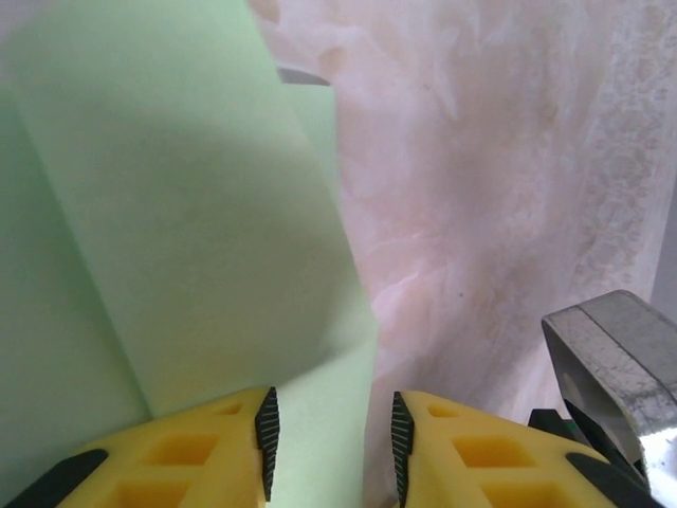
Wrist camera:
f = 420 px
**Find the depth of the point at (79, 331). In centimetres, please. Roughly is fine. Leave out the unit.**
7

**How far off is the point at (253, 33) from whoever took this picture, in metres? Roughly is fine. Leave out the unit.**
0.08

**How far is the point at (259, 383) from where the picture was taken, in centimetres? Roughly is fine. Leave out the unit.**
9

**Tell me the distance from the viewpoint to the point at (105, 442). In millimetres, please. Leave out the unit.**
66

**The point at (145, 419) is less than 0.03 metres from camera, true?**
No

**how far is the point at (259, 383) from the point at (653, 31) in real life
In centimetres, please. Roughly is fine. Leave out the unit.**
34

